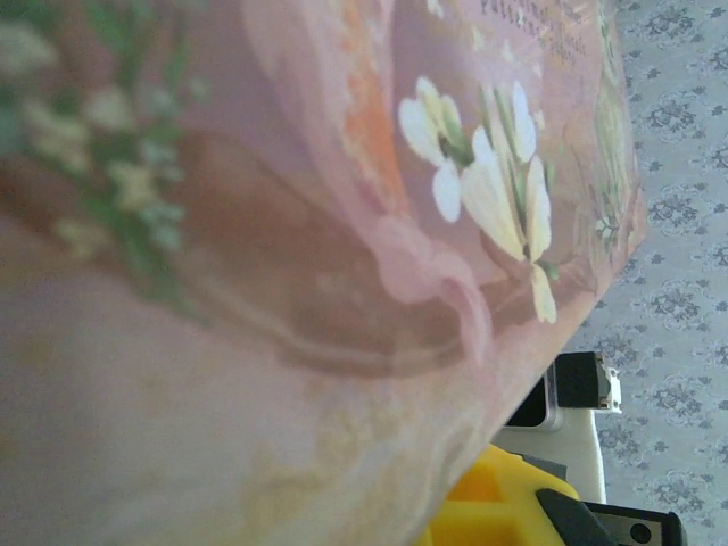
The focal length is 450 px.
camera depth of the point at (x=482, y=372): 6.4 centimetres
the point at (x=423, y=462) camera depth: 5.6 centimetres
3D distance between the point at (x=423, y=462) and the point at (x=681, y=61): 67.9 centimetres
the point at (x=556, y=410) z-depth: 18.4 centimetres
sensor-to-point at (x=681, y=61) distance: 54.3 centimetres
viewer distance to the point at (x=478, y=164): 6.6 centimetres
